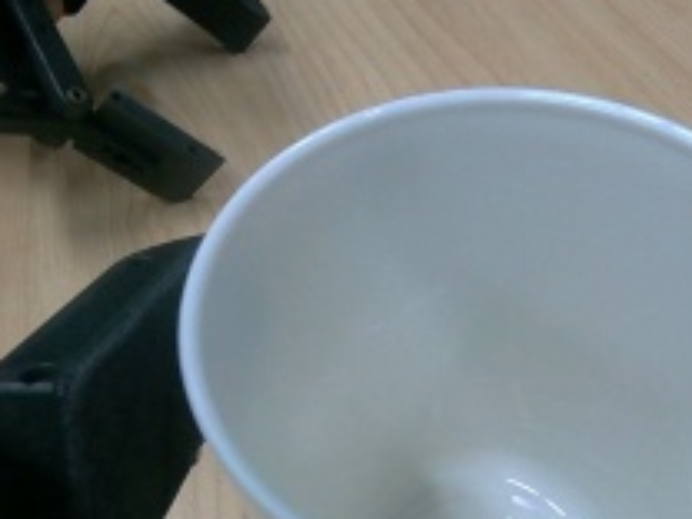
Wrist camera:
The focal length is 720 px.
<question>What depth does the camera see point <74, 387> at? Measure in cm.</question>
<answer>roughly 6.6 cm</answer>
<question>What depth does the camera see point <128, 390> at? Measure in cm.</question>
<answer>roughly 7.5 cm</answer>
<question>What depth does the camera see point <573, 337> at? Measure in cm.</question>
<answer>roughly 11.6 cm</answer>
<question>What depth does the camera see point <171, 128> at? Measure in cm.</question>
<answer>roughly 22.7 cm</answer>
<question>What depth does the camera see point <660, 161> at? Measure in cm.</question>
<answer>roughly 8.7 cm</answer>
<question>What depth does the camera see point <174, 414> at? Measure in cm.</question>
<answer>roughly 8.5 cm</answer>
